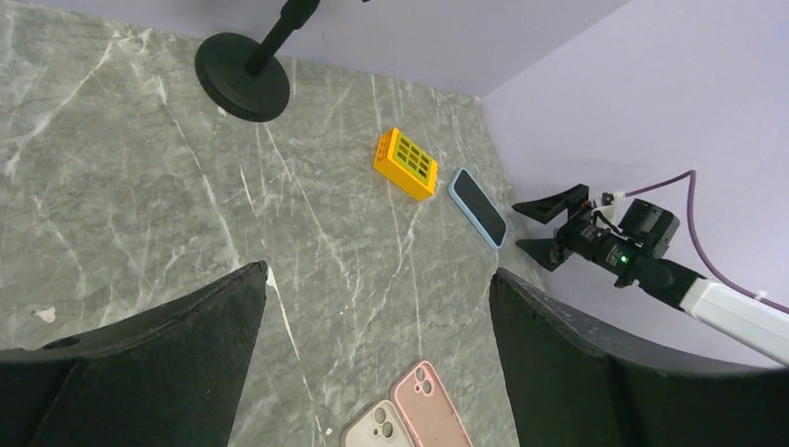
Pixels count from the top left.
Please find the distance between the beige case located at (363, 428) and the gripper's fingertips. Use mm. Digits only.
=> 337
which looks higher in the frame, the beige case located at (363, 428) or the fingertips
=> The fingertips.
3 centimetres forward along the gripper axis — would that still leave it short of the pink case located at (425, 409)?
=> Yes.
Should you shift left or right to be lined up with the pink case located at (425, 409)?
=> right
